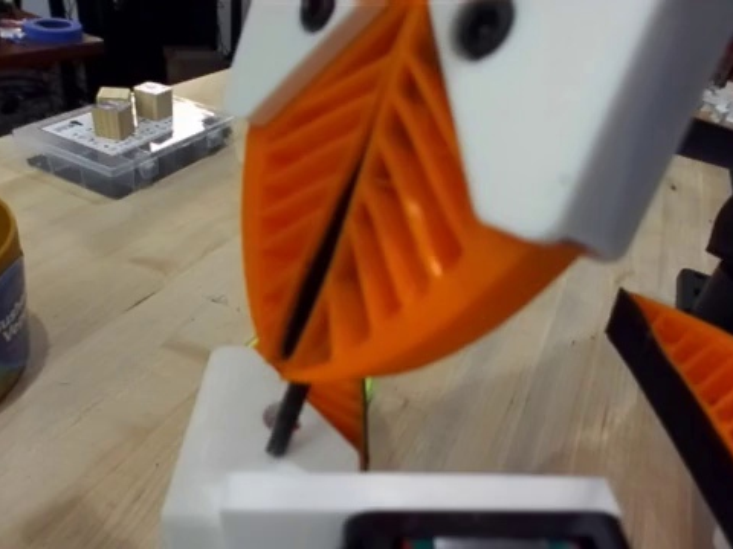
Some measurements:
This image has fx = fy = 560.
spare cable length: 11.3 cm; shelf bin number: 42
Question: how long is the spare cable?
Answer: the spare cable is 11.3 cm long.

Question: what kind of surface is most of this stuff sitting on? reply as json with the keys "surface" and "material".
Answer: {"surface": "tabletop", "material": "light wood"}

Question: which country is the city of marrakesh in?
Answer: marrakesh is in morocco.

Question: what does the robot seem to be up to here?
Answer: it looks like the gripper is holding a thin dark rod over a white part, maybe to place it or line it up.

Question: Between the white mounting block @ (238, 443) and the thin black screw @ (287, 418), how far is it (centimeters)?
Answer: 1.7 cm.

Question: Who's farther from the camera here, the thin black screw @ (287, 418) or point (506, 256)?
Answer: The thin black screw @ (287, 418).

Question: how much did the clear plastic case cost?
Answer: i can't tell what the case cost from a photo.

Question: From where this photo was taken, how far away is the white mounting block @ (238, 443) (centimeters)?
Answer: 13.2 cm.

